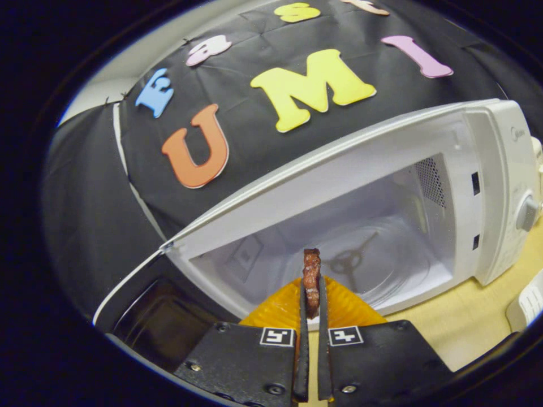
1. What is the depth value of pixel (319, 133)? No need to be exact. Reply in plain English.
Roughly 51 cm from the viewpoint.
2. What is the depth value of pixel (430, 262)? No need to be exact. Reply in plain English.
Roughly 17 cm from the viewpoint.
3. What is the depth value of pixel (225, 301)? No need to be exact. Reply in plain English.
Roughly 20 cm from the viewpoint.
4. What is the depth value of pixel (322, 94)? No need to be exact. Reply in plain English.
Roughly 46 cm from the viewpoint.
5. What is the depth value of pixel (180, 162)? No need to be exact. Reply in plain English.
Roughly 65 cm from the viewpoint.
